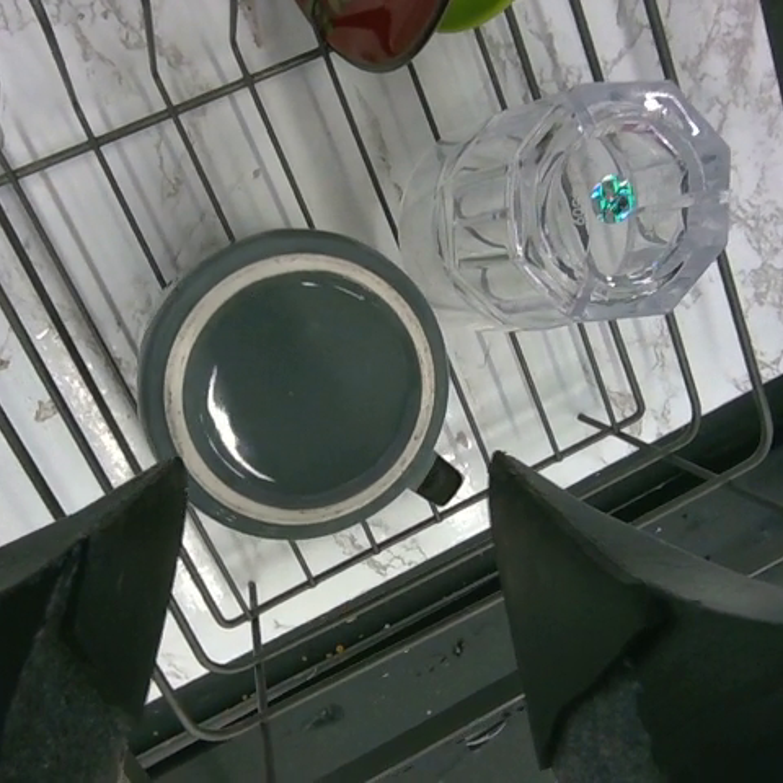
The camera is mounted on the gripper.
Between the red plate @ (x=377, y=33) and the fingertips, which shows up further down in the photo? the fingertips
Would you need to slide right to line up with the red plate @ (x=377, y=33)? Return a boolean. true
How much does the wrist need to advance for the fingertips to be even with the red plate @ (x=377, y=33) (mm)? 133
